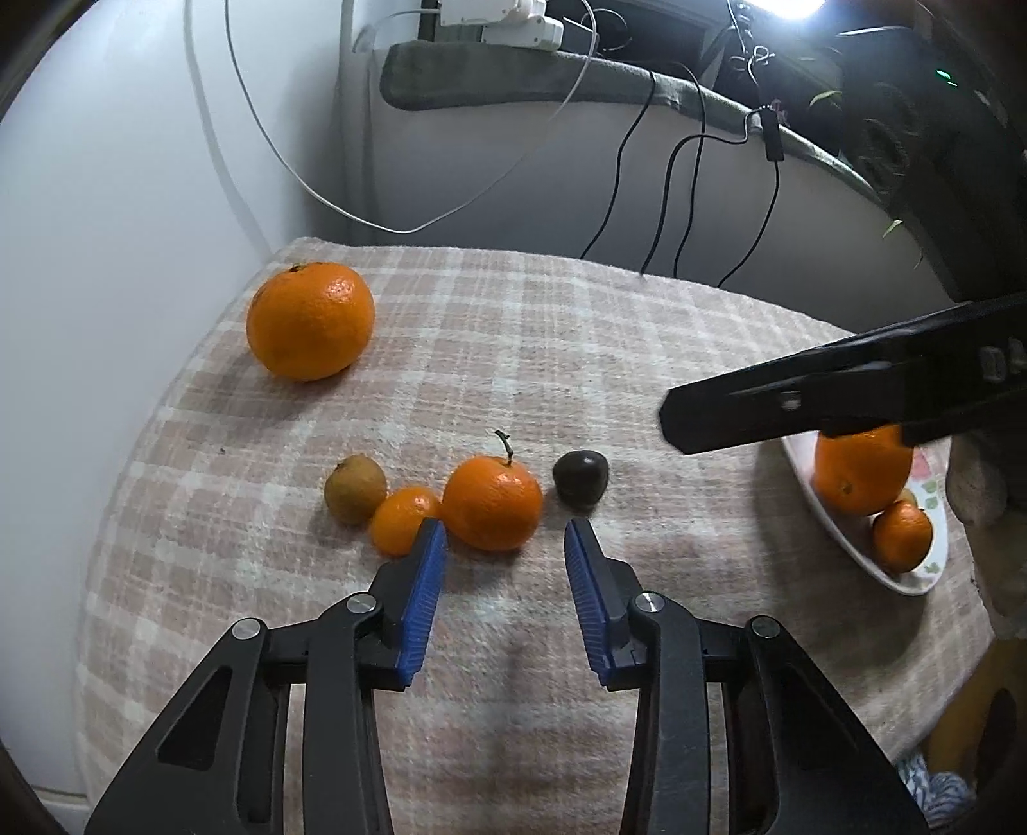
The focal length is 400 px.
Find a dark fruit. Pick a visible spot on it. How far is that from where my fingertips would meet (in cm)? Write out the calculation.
Where the fingertips would meet: pixel (505, 530), depth ≈ 13.1 cm
Dark fruit: pixel (583, 471), depth ≈ 15.7 cm
Ahead = object depth - fingertip depth = 15.7 - 13.1 = 2.6 cm
Right of the fingertips ≈ 3.1 cm
Down from the fingertips ≈ -1.7 cm
Distance = sqrt(ahead^2 + right^2 + down^2) = sqrt(2.6^2 + 3.1^2 + (-1.7)^2) = 4.4 cm
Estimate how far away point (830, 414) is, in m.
0.064
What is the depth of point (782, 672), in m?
0.049
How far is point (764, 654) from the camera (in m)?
0.054
